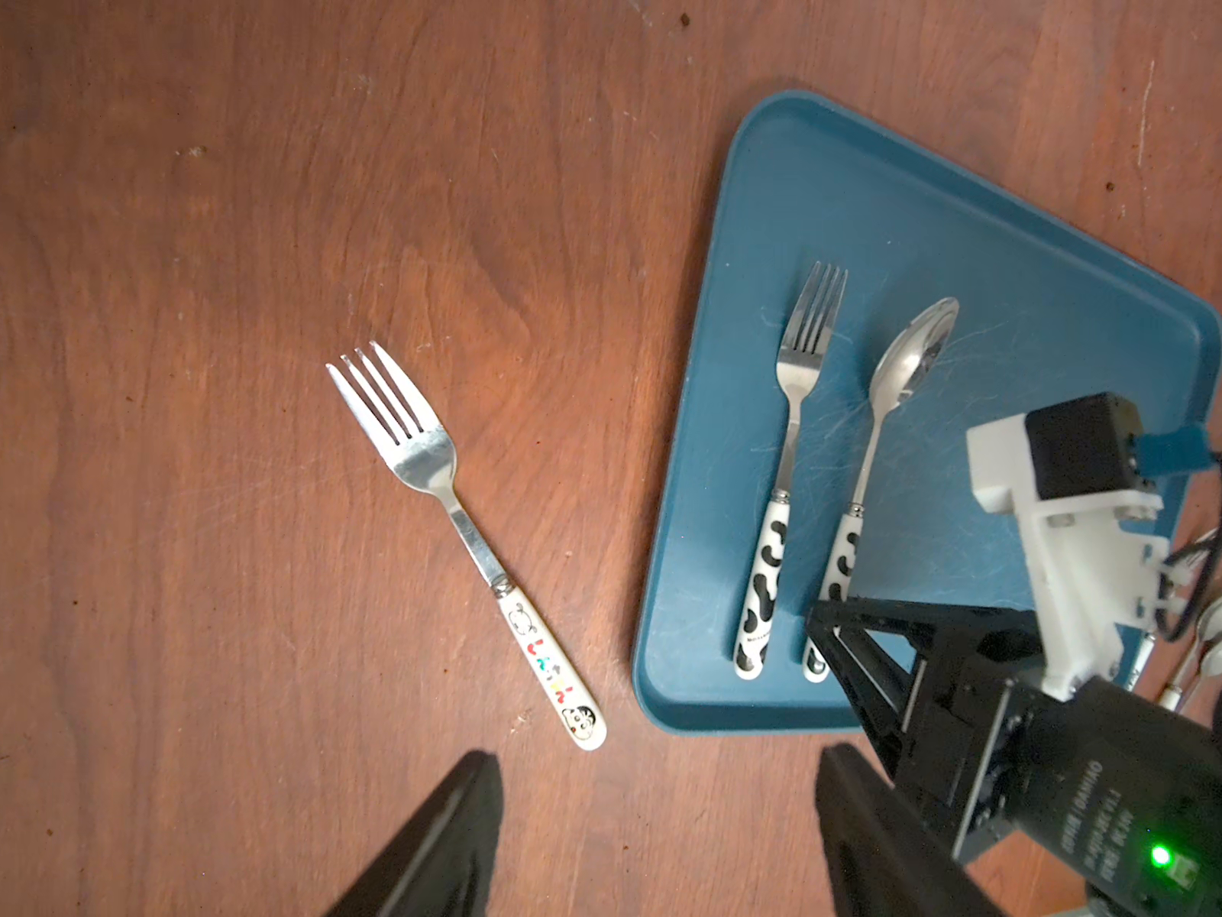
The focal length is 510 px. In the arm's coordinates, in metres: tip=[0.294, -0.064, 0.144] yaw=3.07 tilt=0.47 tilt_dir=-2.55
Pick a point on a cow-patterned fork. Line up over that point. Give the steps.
Cow-patterned fork: at (815, 313)
Spot straight below the gripper: (551, 535)
Offset right in the image ≈ 0.120 m
Offset up in the image ≈ 0.087 m
Image right, in the arm's axes = (cos(yaw), sin(yaw)) = (cos(3.07), sin(3.07)) = (-0.997, 0.072)
Image up, in the arm's axes = (-sin(yaw), cos(yaw)) = (-0.072, -0.997)
Move = offset right × image right + offset up × image up = 0.120 × (-0.997, 0.072) + 0.087 × (-0.072, -0.997) = (-0.126, -0.078) m
New position = tip + move = (0.294, -0.064) + (-0.126, -0.078) = (0.168, -0.142) m
Distance to move = √((-0.126)² + (-0.078)²) = 0.148 m
Lined up before moving (within 0.02 m)? 0.148 ≥ 0.02, so no
